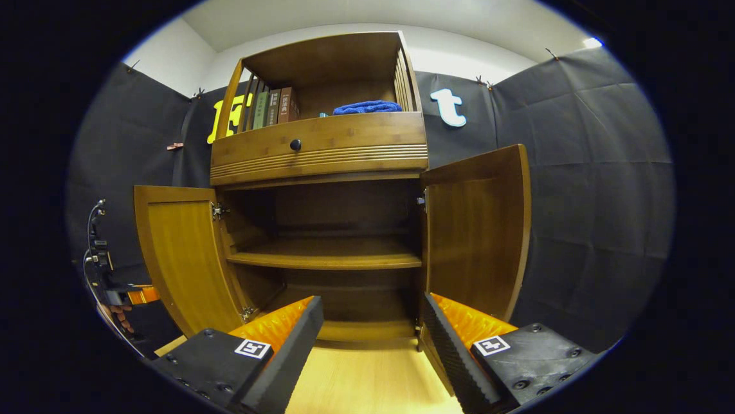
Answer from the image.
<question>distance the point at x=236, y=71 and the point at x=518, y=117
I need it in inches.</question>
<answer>Looks like 53.5 in.</answer>
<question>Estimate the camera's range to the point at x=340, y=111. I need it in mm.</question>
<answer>Maybe 508 mm.</answer>
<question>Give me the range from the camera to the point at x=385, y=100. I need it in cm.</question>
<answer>It's roughly 81.9 cm from the lens.</answer>
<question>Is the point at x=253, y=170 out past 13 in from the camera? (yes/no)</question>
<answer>yes</answer>
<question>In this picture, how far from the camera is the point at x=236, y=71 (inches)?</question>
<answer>The depth is 18.3 in.</answer>
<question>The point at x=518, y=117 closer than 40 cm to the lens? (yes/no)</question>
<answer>no</answer>
